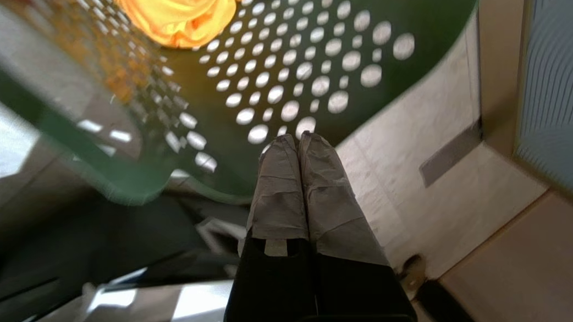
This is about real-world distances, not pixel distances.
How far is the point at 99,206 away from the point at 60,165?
91mm

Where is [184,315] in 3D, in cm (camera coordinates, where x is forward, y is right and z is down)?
(48.9, -14.3, 21.5)

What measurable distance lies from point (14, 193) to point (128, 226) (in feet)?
0.566

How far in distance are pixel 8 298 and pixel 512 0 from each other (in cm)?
91.3

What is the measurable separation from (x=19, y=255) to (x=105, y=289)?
0.831ft

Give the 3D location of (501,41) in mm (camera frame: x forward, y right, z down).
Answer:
(753, 444, -248)

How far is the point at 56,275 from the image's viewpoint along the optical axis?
42.0 centimetres

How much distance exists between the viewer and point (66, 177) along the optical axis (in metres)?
0.530

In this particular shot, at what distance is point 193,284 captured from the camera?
1.607ft

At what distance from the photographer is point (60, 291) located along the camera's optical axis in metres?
0.404

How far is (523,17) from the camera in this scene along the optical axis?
675 millimetres

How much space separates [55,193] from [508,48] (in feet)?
2.937

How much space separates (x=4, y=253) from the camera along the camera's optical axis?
561 mm

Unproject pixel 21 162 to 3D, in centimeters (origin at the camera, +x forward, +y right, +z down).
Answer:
(48.1, -37.6, 0.2)

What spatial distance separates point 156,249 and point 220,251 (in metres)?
0.103

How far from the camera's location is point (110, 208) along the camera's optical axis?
561mm

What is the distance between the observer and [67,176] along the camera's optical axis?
531 mm

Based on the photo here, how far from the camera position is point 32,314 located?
15.15 inches
